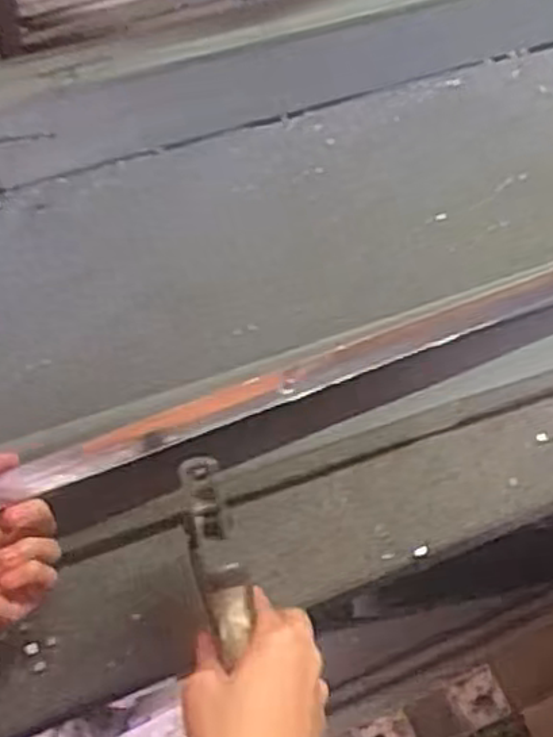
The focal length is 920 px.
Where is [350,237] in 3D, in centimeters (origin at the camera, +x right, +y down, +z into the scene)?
(5.7, -9.9, 69.6)

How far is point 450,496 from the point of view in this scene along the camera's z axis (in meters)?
0.58

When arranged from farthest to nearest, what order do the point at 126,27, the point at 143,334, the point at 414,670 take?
the point at 414,670
the point at 126,27
the point at 143,334

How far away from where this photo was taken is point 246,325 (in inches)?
25.39

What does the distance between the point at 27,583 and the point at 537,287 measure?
14.69 inches

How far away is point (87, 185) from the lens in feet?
2.30

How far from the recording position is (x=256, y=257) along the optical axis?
68.9 cm

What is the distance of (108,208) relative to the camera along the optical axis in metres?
0.70

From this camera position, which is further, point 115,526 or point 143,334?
point 143,334

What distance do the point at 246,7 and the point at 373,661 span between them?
88.3 centimetres

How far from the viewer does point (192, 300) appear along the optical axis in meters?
0.67

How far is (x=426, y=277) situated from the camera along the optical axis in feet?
2.26

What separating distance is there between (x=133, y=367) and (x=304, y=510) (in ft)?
0.53

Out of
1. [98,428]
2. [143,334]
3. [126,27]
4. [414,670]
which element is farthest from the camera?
[414,670]

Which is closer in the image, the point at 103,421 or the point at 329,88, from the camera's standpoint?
the point at 103,421

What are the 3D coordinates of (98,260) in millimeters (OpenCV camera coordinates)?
(-130, -78, 682)

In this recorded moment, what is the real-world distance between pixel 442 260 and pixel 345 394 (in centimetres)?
17.8

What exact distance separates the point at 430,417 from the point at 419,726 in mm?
918

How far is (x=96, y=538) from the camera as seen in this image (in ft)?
1.78

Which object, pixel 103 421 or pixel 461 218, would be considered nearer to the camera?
pixel 103 421

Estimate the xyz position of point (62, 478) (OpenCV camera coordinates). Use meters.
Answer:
(-0.119, 0.061, 0.517)

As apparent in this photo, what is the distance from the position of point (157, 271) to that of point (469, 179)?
0.26 meters

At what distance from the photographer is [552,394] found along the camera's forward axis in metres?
0.62
